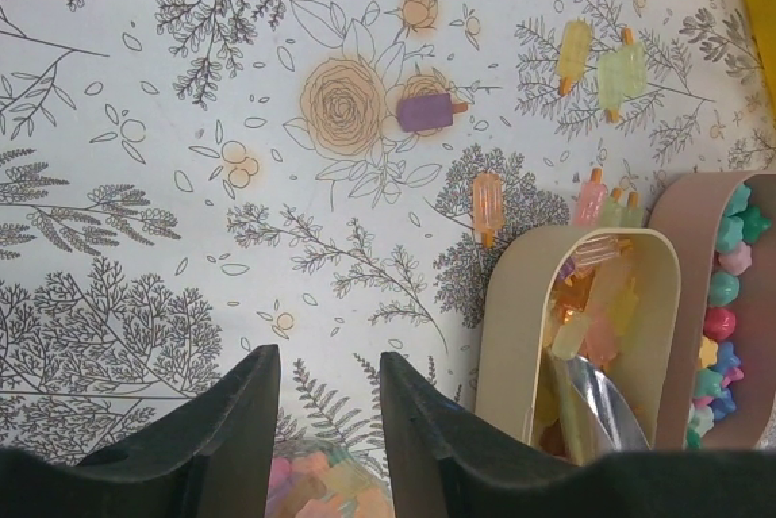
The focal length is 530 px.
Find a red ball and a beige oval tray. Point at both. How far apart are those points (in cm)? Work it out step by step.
Red ball: pixel (719, 321), depth ~ 35.2 cm
Beige oval tray: pixel (522, 280), depth ~ 24.0 cm
Offset in the image plane ~ 17.5 cm
Depth offset = 35.2 - 24.0 = 11.2 cm
Straight-line distance = sqrt(offset in the image plane**2 + depth offset**2) = sqrt(17.5**2 + 11.2**2) = 20.8 cm
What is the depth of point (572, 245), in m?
0.229
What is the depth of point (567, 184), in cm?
28.4
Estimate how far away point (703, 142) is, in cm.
33.0
